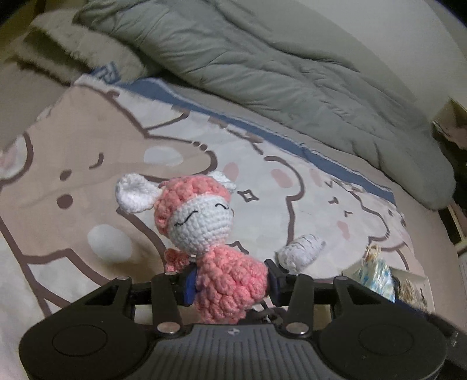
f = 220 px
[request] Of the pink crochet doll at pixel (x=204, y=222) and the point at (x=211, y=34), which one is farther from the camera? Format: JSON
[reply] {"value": "point at (x=211, y=34)"}
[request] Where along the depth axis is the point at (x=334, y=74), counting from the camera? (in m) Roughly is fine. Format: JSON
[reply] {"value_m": 0.71}
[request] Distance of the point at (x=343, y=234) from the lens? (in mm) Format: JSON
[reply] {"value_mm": 400}
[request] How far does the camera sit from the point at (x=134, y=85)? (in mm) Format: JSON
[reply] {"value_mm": 367}
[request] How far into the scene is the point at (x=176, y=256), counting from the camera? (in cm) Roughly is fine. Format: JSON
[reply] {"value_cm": 14}
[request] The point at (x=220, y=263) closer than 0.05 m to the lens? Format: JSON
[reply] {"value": false}
